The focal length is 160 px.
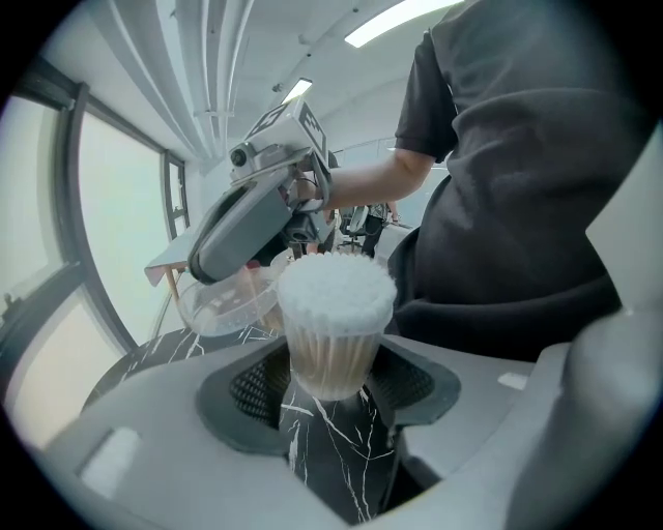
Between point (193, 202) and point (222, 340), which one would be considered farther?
point (193, 202)

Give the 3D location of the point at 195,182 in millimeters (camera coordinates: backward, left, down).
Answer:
(-2194, 2515, -1464)

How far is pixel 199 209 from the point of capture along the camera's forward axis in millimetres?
2383

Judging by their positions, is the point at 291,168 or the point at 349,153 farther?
the point at 349,153

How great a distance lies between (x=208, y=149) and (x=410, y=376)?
3.88 m

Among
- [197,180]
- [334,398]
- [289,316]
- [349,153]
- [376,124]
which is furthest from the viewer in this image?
[349,153]

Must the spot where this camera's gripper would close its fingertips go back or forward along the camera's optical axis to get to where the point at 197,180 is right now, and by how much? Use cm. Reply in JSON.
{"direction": "forward", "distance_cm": 209.4}

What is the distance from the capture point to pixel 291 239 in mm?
179

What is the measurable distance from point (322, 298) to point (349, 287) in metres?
0.01

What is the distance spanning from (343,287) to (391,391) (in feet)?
0.25

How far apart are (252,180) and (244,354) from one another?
0.14 m

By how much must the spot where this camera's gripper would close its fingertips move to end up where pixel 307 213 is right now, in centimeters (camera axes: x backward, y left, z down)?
(-5.3, 3.2, -10.4)

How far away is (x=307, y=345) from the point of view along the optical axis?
7.0 cm

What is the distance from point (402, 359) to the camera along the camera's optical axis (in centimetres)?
7.0

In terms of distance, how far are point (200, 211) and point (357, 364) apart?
3546mm

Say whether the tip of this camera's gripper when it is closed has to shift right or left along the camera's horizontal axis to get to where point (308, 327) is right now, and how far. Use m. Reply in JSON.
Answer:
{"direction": "left", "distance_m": 0.017}

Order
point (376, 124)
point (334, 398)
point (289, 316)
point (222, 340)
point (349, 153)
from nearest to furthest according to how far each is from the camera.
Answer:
1. point (289, 316)
2. point (334, 398)
3. point (222, 340)
4. point (376, 124)
5. point (349, 153)

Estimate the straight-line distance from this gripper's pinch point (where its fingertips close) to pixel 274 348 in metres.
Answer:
0.05

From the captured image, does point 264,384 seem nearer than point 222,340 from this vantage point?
Yes

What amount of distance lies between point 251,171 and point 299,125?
0.06 m

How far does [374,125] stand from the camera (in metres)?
2.76

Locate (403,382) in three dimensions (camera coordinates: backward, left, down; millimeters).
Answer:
(-68, -40, 67)

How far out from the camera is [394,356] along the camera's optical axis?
0.08 metres

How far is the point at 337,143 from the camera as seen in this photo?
353.4 centimetres

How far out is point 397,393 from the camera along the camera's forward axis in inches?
2.81

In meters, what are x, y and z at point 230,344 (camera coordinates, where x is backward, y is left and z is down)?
(-0.375, 0.287, 0.243)

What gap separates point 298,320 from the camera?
0.211 ft
